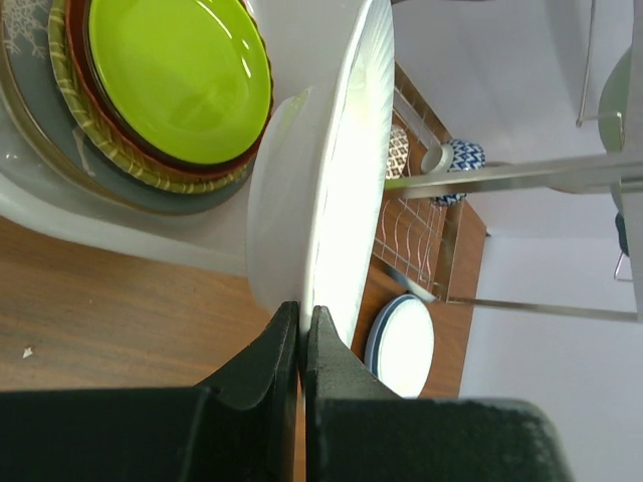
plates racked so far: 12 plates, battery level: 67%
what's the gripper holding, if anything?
a white plate
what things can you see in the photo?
there's a white plate in the gripper, a white bin with a stack of plates including a lime green one, a dish rack with cups, some white plates with a dark rim, and a wooden table.
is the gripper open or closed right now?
the gripper is closed, with its fingers pinched on the edge of a white plate.
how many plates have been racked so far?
12 plates have been racked so far.
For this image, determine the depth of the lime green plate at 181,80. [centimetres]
29.1 centimeters
